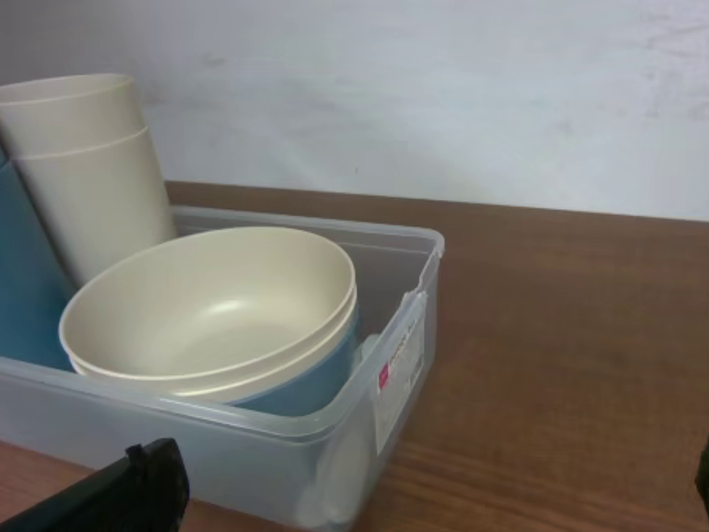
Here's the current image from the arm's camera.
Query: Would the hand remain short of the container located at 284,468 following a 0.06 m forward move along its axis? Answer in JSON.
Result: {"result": true}
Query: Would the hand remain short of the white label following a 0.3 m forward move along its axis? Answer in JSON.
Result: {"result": false}
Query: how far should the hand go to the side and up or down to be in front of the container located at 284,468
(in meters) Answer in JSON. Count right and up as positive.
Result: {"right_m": -0.066, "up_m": -0.100}
